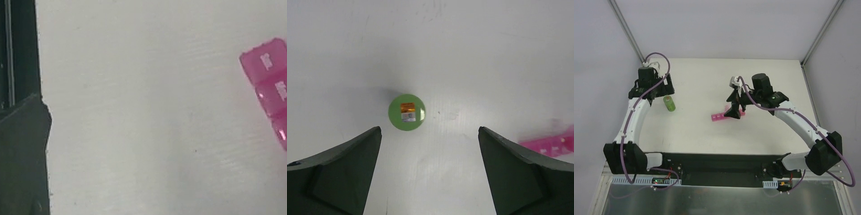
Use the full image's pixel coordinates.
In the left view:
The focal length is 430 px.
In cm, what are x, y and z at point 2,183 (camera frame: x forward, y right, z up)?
(11.6, -3.6, -1.9)

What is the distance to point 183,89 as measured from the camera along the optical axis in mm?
372

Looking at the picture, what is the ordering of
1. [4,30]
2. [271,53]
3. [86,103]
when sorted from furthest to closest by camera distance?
[4,30], [86,103], [271,53]

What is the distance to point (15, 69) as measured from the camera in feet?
1.39

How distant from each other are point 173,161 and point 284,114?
0.10 metres

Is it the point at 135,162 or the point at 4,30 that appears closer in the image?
the point at 135,162

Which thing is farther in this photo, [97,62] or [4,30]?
[4,30]

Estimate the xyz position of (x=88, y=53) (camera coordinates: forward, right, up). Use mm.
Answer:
(404, -50, 51)

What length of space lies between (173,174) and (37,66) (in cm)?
16.7

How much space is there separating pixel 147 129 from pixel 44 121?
0.758 ft

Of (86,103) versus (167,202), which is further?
(86,103)

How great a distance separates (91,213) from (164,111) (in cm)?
10.4

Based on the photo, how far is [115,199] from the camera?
373 mm

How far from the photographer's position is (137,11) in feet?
1.30

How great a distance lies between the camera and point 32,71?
0.42 metres

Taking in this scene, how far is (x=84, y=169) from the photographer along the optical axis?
38.5 centimetres

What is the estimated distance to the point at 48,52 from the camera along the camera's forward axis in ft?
1.36

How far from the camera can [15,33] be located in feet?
1.41

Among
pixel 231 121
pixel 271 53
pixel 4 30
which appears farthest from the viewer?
pixel 4 30

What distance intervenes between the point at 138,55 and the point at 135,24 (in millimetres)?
30

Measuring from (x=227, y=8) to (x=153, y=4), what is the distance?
0.07 meters

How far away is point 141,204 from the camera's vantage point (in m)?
0.37

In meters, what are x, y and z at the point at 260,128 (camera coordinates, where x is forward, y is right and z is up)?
(0.349, 0.096, -0.017)
